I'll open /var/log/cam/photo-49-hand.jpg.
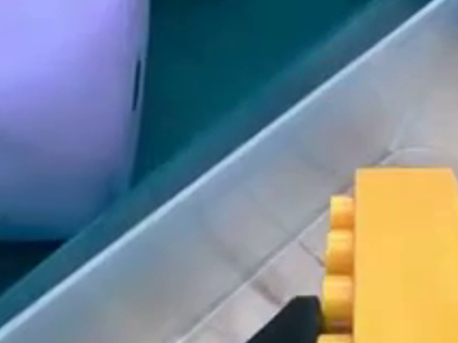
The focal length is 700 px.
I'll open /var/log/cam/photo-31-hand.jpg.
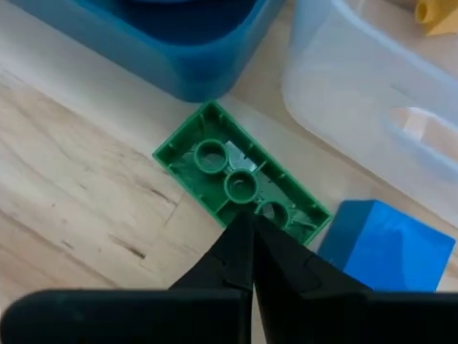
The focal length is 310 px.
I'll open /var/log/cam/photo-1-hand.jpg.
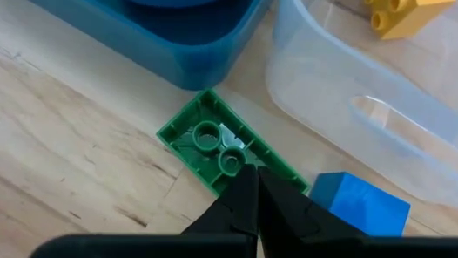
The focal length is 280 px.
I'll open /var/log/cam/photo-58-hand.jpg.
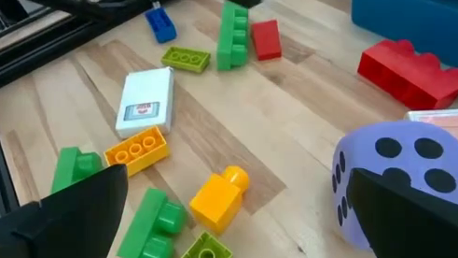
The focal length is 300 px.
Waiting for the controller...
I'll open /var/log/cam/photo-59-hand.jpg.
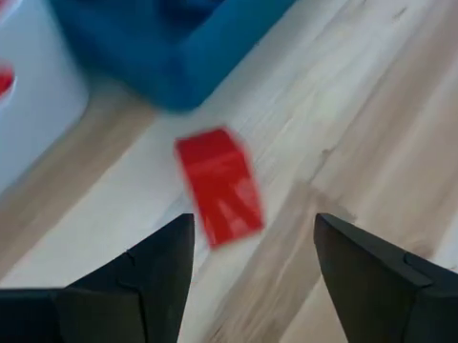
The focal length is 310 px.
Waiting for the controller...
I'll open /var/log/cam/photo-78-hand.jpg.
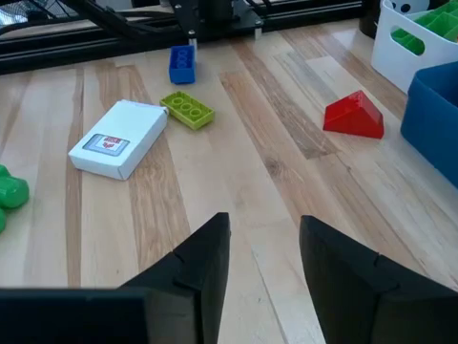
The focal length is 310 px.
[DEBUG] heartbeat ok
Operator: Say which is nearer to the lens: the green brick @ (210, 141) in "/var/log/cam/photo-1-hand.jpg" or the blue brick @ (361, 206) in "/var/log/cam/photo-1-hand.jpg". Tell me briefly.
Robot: The blue brick sits closer.
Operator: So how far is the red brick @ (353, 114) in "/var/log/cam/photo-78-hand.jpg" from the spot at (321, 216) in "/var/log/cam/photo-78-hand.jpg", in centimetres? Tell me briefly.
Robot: approx 12.3 centimeters
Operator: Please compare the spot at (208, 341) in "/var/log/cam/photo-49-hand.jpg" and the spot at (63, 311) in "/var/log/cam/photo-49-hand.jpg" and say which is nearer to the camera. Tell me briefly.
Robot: The spot at (63, 311) in "/var/log/cam/photo-49-hand.jpg" is the nearer one.
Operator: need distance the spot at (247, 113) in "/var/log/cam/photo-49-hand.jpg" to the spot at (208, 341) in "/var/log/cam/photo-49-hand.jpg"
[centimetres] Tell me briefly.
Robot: roughly 7.9 centimeters
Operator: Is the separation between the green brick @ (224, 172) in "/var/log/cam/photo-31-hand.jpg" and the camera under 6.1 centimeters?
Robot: No.
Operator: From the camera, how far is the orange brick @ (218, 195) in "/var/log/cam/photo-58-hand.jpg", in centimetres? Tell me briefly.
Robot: About 26.8 centimeters.
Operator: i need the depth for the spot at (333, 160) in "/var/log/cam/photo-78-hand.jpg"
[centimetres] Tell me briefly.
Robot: Approximately 31.7 centimeters.
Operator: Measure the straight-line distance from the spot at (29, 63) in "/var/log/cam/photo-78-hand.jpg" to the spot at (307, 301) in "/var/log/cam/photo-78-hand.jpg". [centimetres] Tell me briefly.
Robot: Roughly 48.0 centimeters.
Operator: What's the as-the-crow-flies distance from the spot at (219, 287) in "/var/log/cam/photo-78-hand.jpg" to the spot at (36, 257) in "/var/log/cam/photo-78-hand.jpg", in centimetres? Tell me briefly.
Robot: I'd say 23.3 centimeters.
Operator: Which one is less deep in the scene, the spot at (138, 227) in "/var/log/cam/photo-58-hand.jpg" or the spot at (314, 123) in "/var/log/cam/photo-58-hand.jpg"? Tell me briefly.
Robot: It's the spot at (138, 227) in "/var/log/cam/photo-58-hand.jpg".
